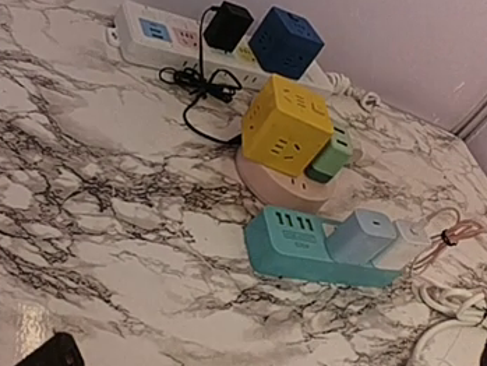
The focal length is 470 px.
In reality, the larger of the black charger and the yellow cube socket is the yellow cube socket.
The side of the image the yellow cube socket must move toward to reach the white power strip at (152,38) is the left.
If the robot picked up the black charger, it would carry it to the white power strip by moving it to the left in the frame.
Compared with the blue cube at (286,42), the teal socket block at (283,238) is, in distance from the camera, closer.
The white power strip sits, compared with the teal socket block at (283,238), to the left in the photo.
the on-screen vertical direction for getting the teal socket block at (283,238) to the yellow cube socket is up
The blue cube at (286,42), as compared with the white power strip, is found further to the right in the image.
Vertical direction in the photo, the teal socket block at (283,238) to the black charger: up.
